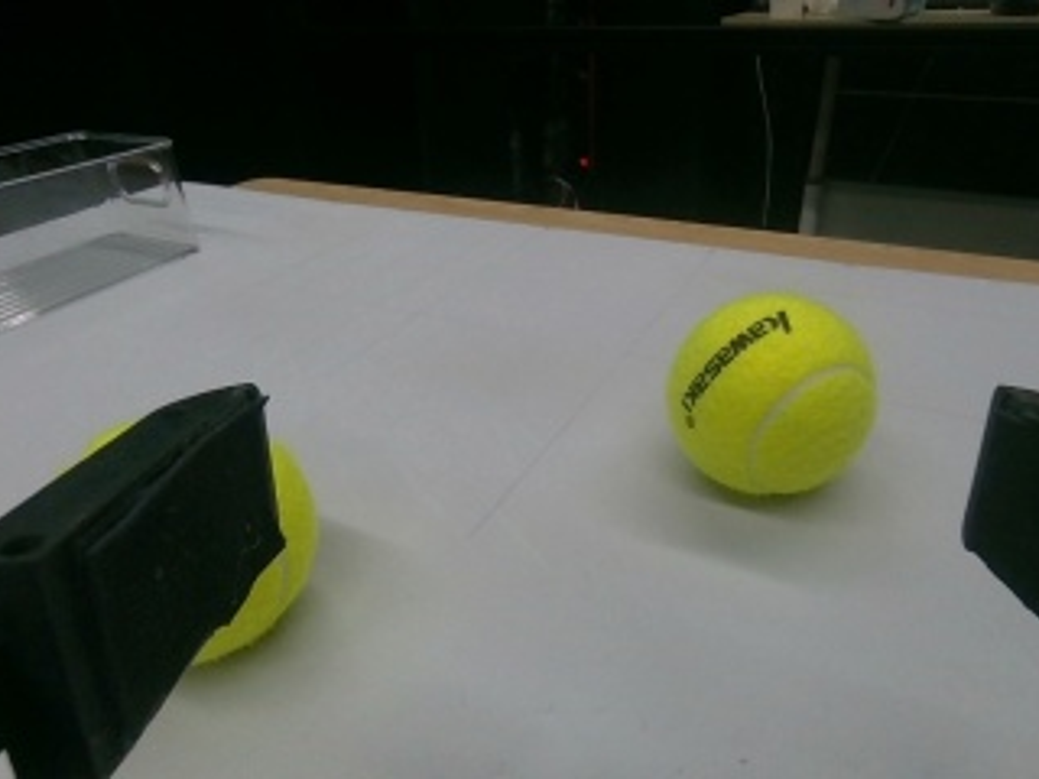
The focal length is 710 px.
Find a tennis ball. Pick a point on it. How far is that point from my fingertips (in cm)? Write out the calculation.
Where the fingertips would meet: at (616, 430), depth ≈ 11.2 cm
Tennis ball: at (774, 381), depth ≈ 20.6 cm
Ahead = object depth − fingertip depth = 20.6 − 11.2 = 9.4 cm
Right of the fingertips ≈ 5.3 cm
Down from the fingertips ≈ -0.9 cm
Straight-line distance = √(ahead² + right² + down²) = √(9.4² + 5.3² + (-0.9)²) = 10.8 cm
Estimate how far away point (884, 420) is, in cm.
28.0
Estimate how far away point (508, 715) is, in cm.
17.6
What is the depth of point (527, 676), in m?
0.186
